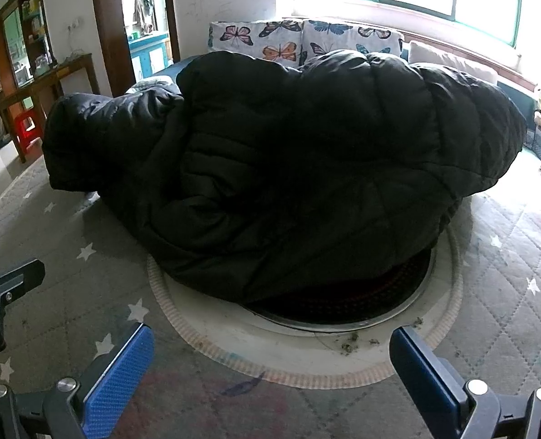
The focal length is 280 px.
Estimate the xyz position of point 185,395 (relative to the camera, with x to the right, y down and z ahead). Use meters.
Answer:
(-0.054, 0.108, 0.142)

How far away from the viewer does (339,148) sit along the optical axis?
19.8 cm

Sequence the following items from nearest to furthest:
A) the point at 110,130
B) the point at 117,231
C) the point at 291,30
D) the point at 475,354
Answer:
the point at 475,354 → the point at 110,130 → the point at 117,231 → the point at 291,30

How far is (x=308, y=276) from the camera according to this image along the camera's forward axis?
0.612 feet

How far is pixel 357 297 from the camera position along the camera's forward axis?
190mm

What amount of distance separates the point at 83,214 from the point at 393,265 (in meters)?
0.334

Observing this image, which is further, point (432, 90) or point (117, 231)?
point (117, 231)

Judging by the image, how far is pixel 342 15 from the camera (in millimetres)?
1745

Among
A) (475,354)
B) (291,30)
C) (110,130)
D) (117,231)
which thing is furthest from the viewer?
(291,30)

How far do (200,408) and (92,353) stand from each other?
3.78 inches

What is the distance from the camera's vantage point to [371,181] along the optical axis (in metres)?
0.184

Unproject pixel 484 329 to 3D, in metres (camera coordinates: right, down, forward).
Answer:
(0.169, 0.082, 0.158)

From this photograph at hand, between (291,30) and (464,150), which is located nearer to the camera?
(464,150)

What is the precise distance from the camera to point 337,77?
17.8cm

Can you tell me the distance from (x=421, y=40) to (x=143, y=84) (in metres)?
1.832

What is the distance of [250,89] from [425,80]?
129 mm

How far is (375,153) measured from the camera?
0.608ft

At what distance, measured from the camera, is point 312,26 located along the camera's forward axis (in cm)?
144.4

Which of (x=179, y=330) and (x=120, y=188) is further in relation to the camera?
(x=120, y=188)

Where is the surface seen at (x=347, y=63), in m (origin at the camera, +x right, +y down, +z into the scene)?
(0.056, -0.118, 0.179)

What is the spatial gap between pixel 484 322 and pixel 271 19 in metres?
2.163

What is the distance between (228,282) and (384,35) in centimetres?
175.7

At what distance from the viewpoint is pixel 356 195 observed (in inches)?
7.28
